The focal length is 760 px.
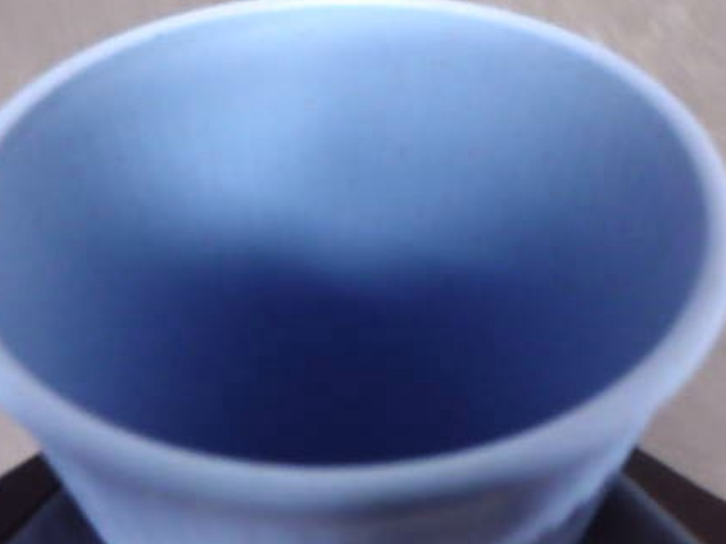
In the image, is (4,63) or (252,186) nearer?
(252,186)

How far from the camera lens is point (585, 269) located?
0.103m

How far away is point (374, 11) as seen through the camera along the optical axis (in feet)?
0.343

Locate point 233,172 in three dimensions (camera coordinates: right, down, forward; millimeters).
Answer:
(-19, -15, 115)

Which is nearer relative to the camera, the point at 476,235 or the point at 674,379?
the point at 674,379

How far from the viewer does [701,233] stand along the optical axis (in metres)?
0.078

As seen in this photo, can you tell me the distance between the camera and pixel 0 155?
8.3 cm

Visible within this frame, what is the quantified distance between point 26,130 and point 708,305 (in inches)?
2.91

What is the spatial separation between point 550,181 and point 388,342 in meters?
0.045

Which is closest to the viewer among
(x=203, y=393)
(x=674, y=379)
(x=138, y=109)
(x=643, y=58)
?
(x=674, y=379)

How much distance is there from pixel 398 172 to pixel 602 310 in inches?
1.47

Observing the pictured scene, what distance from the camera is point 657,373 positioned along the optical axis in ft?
0.212

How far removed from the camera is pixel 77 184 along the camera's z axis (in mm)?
96

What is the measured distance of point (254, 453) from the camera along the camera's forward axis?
0.149 meters

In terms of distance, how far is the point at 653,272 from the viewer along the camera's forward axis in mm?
88

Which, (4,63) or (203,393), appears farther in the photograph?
(4,63)

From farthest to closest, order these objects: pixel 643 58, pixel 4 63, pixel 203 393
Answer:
pixel 643 58, pixel 4 63, pixel 203 393

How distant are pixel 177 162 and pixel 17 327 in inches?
1.40

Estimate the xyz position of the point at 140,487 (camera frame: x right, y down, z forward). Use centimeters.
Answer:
(-1.8, 1.7, 6.0)

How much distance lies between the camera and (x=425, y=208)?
121 mm

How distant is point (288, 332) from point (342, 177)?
0.032 metres

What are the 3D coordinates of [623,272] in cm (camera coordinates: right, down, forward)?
(3.2, 0.0, 9.6)
